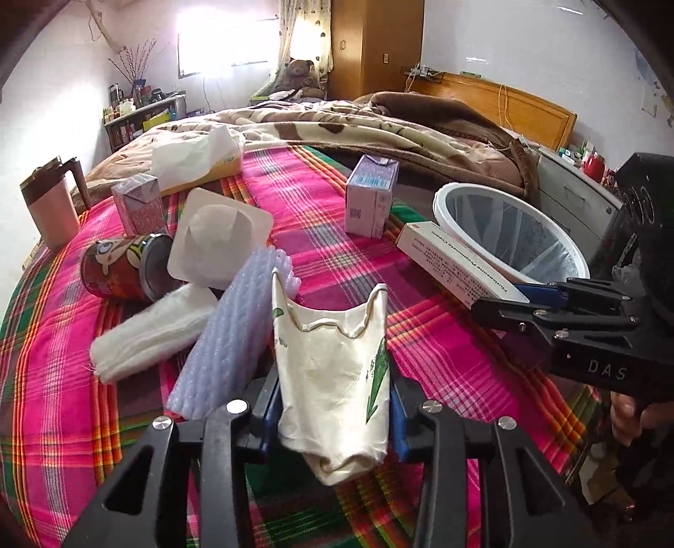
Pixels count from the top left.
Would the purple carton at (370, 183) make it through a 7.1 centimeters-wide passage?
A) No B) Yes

B)

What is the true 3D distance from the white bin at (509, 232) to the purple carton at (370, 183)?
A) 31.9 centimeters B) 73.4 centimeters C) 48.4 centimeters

A)

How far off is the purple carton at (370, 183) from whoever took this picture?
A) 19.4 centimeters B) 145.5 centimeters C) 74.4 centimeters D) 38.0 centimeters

A)

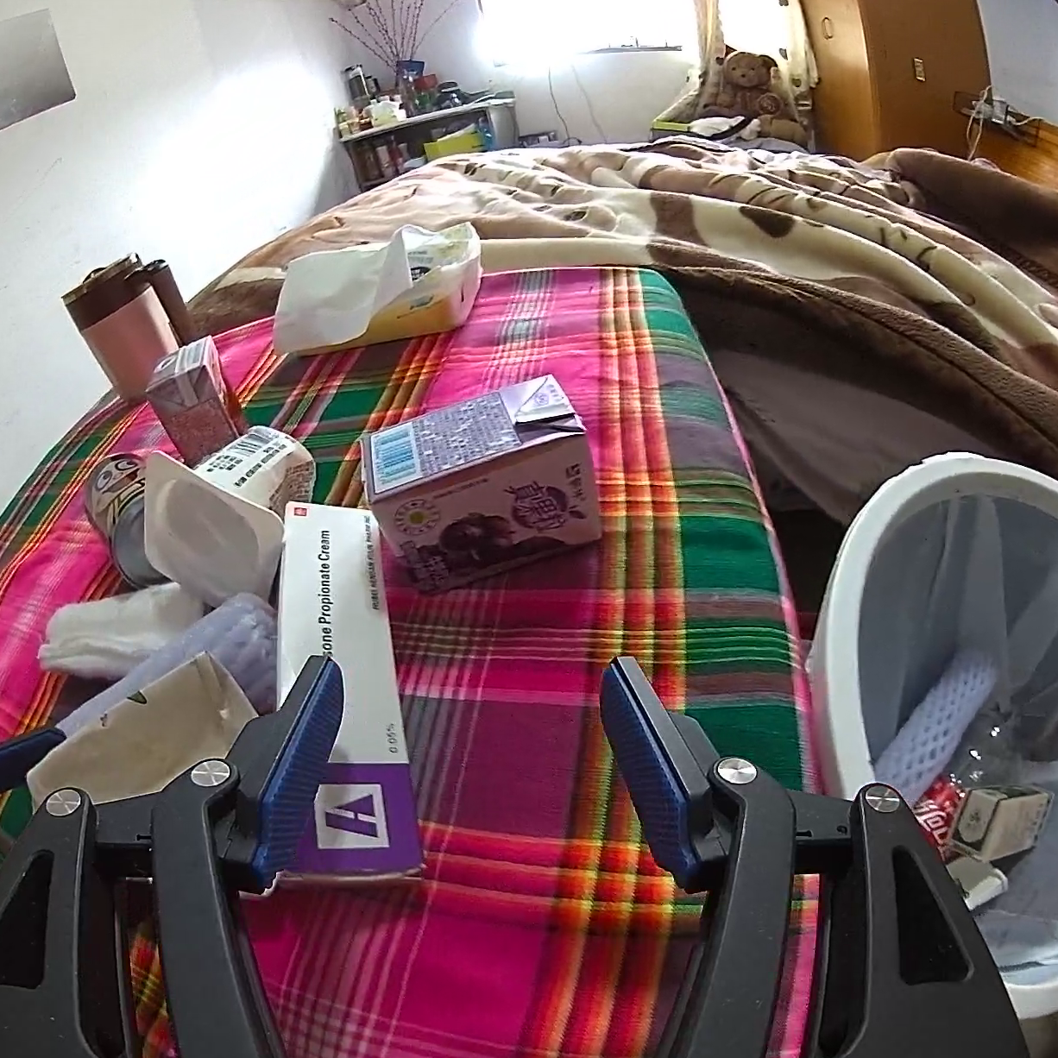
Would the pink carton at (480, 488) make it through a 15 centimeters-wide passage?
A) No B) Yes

B)

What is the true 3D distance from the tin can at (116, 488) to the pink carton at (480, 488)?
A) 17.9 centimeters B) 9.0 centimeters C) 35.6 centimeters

A)

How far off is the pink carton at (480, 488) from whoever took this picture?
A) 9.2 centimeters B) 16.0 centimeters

B)

